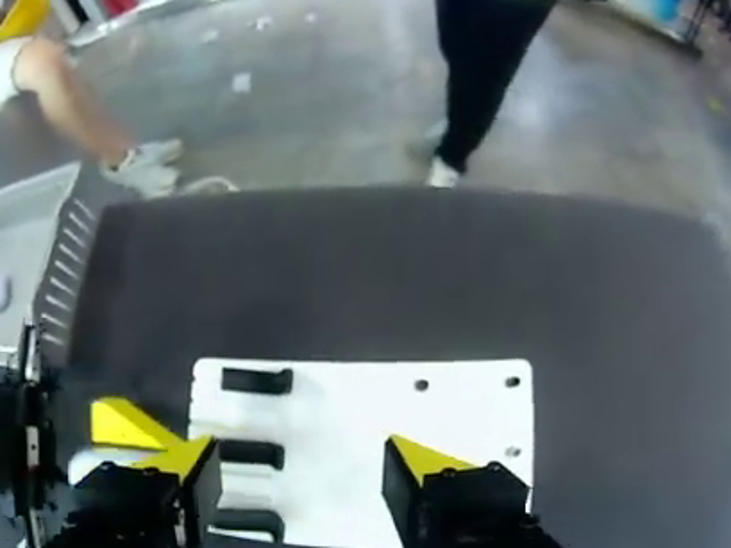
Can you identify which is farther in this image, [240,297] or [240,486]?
[240,297]

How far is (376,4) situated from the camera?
1.794m

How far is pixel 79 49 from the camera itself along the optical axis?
6.699ft

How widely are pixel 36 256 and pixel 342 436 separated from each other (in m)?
0.460

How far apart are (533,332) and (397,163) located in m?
1.081

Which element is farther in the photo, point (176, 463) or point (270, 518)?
point (270, 518)

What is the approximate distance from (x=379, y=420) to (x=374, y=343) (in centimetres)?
6.5

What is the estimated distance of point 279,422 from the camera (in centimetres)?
28.7

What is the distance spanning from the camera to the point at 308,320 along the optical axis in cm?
32.6

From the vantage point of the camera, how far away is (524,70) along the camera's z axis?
1506mm

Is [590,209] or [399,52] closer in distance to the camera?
[590,209]

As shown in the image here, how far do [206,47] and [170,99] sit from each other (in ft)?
1.498

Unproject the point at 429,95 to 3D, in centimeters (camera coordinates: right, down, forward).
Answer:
(28.3, -74.4, 144.2)

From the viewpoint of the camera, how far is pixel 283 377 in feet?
0.898

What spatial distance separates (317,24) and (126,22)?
1653 mm

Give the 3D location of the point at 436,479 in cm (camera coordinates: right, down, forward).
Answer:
(2.1, 5.6, 9.3)

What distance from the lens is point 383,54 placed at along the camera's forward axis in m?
1.572

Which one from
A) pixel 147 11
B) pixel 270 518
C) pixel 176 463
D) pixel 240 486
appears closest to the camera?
pixel 176 463

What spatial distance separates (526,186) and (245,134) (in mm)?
1082

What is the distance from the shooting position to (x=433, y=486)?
0.090 metres

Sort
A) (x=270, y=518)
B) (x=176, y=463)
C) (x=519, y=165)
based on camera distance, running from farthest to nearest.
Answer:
(x=519, y=165) > (x=270, y=518) > (x=176, y=463)

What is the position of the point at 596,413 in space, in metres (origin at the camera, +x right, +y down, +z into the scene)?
(0.215, 0.120, 0.283)

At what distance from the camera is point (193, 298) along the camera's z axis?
33.7 cm
